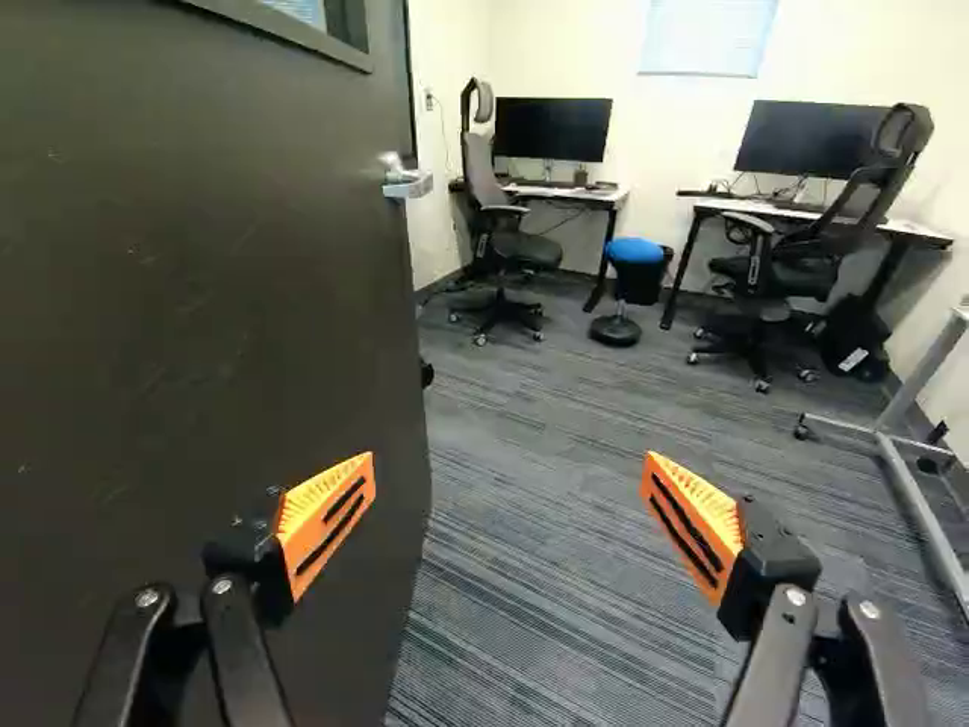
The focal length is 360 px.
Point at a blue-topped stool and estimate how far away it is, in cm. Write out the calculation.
Position in the image: (641, 261)
Opposite edges: (607, 344), (644, 239)
Apparent size = sqrt((644 - 607)**2 + (344 - 239)**2) = 111 px
True size ~ 62.7 cm
Depth = focal length * true size / apparent size = 360 * 62.7 / 111 = 203.4 cm
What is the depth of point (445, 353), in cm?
211.4
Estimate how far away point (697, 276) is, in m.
2.785
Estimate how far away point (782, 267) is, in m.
1.712
